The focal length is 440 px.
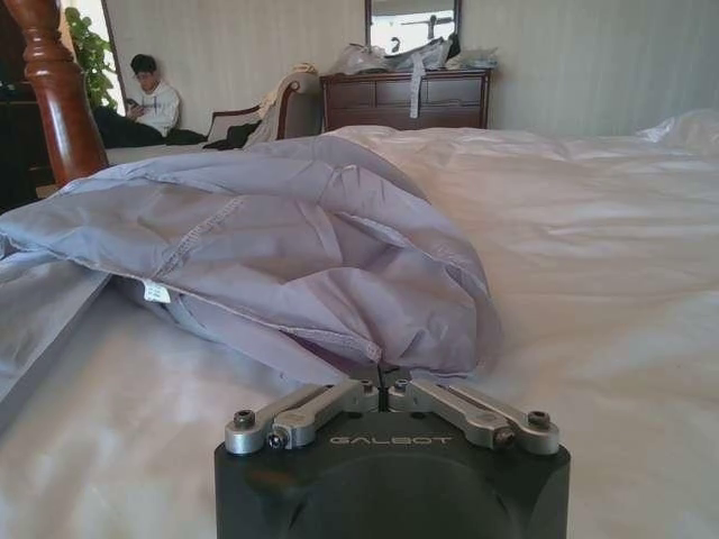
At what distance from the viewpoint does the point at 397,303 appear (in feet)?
0.83

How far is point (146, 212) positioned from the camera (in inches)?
14.54

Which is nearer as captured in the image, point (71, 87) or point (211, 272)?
point (211, 272)

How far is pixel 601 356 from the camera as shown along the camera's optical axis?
0.28m

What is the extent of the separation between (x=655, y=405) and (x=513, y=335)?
9.6cm

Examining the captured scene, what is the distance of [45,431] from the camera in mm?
233

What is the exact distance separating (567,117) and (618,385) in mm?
3539

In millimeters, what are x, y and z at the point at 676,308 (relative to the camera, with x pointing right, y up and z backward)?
(239, -27, -323)

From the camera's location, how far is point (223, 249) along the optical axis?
12.63 inches

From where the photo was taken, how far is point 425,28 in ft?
10.65

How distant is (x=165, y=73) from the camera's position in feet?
13.13

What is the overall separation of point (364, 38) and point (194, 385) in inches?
144.55

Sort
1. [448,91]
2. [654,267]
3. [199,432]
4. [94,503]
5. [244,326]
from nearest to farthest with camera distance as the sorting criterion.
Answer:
[94,503], [199,432], [244,326], [654,267], [448,91]

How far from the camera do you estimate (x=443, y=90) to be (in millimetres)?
2961

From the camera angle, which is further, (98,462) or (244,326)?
(244,326)

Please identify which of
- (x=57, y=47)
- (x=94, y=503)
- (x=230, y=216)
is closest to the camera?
(x=94, y=503)

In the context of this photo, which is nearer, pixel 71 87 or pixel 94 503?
pixel 94 503

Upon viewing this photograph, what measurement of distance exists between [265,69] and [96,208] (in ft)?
12.40

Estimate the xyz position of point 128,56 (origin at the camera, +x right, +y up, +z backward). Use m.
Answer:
(-2.101, 2.009, -4.042)

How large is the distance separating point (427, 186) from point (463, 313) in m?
0.52

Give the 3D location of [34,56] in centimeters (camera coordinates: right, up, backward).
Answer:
(-55.0, 37.1, -74.7)

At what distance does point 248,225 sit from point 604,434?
0.27 m

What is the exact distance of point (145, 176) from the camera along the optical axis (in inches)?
17.54
